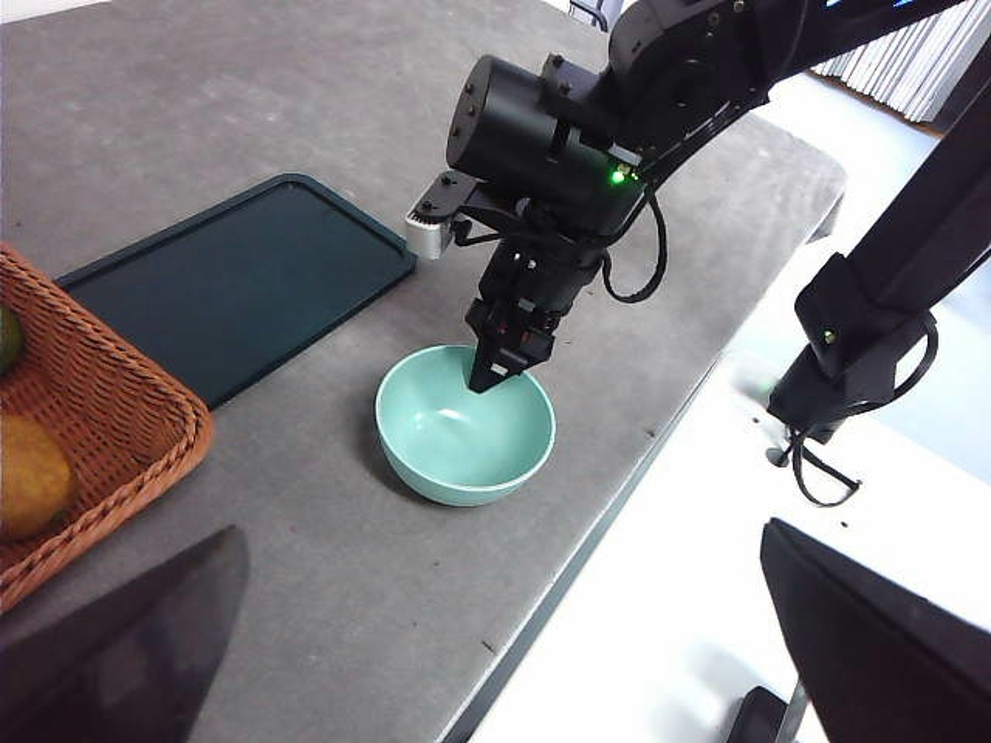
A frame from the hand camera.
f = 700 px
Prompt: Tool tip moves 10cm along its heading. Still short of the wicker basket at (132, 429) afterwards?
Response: Yes.

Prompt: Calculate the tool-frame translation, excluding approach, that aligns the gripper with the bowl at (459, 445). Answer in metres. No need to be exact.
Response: Shift 0.04m left and 0.16m down.

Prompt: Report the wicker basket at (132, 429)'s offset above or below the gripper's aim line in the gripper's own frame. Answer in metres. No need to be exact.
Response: It's 0.11m down in the gripper's frame.

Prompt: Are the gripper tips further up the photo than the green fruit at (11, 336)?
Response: No.

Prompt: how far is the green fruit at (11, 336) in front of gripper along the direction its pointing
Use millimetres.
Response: Estimated 311mm.

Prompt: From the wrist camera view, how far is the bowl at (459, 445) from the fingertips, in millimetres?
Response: 393mm from the fingertips.

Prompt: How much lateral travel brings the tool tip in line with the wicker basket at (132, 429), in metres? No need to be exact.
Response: 0.23m left or so.

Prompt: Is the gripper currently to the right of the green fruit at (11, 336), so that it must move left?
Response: Yes.

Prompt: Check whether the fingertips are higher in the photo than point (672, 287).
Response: No.

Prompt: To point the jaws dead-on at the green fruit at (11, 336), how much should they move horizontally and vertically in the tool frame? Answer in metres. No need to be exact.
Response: Shift 0.31m left and 0.06m down.

